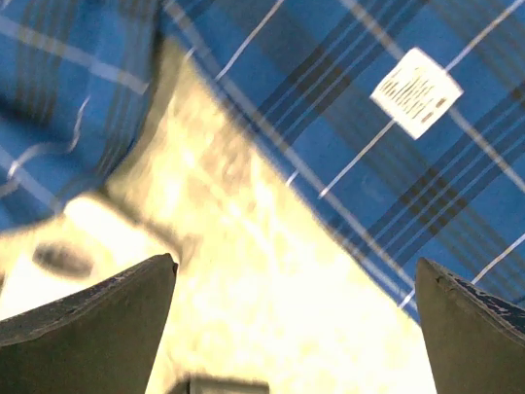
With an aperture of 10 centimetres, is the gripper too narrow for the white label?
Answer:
no
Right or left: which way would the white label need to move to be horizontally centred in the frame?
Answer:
left
